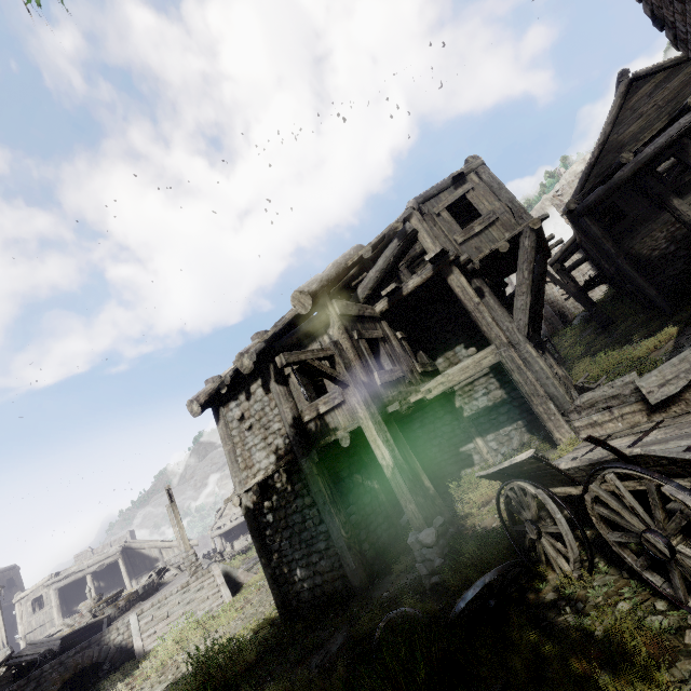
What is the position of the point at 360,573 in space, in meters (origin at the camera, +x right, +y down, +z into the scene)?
(0.31, 4.88, 7.39)

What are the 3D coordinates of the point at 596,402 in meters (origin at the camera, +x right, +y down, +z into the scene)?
(3.58, 0.81, 4.93)

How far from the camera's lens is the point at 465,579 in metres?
4.93

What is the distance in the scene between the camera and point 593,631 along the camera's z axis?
3.05 m

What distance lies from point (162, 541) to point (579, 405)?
39442 mm

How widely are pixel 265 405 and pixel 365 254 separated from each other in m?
5.11

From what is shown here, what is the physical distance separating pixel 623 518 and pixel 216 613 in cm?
1730

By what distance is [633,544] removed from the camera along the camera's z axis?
12.0 ft

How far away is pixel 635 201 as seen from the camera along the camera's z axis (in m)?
14.7

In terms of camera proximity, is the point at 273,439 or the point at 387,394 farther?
the point at 273,439

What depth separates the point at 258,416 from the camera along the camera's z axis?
9.42 m

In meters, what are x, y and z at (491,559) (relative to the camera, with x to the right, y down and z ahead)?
(2.02, 2.96, 4.77)

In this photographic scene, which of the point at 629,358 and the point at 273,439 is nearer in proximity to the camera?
the point at 273,439

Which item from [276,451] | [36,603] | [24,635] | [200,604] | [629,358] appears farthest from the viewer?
[36,603]

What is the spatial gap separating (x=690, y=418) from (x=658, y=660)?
7.79 ft

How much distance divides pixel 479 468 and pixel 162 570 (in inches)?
935

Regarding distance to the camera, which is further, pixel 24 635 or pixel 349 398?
pixel 24 635

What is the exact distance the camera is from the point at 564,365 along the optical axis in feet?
65.9

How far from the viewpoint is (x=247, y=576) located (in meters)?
18.0

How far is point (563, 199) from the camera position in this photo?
35.0m

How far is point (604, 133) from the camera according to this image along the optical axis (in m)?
15.1

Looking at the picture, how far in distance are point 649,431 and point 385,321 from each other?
714 centimetres

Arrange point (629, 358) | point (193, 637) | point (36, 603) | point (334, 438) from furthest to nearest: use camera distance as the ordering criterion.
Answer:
point (36, 603) → point (193, 637) → point (629, 358) → point (334, 438)
